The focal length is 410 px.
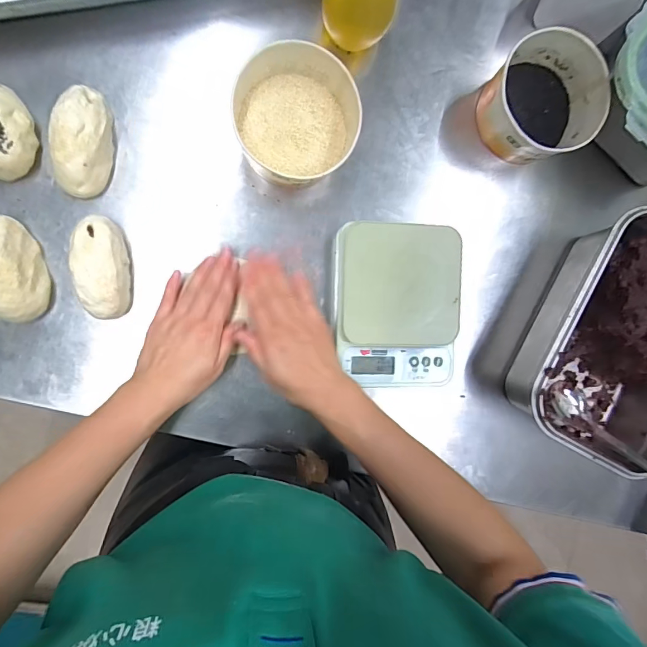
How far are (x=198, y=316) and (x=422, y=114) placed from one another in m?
0.367

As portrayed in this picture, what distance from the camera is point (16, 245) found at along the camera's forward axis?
40.5 centimetres

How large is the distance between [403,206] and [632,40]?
28.5 centimetres

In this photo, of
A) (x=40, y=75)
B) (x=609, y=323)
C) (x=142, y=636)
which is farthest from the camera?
(x=609, y=323)

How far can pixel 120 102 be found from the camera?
0.448 metres

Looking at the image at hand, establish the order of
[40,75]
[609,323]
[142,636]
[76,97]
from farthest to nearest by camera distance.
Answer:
[609,323] > [40,75] > [76,97] > [142,636]

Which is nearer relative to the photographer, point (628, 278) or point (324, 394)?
point (324, 394)

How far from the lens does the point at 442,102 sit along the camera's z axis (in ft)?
1.665

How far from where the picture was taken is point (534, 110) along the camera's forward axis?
514mm

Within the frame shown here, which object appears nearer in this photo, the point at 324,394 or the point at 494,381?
the point at 324,394

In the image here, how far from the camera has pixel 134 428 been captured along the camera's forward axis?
1.221ft

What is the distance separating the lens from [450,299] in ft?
1.575

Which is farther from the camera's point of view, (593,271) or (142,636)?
(593,271)

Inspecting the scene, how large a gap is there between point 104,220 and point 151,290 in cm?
9.0

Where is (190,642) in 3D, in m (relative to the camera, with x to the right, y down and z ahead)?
(-0.057, 0.136, 0.173)

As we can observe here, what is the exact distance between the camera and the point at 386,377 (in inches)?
19.27

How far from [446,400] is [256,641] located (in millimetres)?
411

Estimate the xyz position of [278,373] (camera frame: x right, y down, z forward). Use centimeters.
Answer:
(-4.6, 5.0, 40.8)

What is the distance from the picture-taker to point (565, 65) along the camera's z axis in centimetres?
49.7

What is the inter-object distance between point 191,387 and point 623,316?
1.658 ft

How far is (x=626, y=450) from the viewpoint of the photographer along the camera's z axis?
48.7cm

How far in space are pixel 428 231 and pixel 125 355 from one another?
1.245ft

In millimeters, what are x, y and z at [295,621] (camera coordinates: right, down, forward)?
(-13, 140, 191)
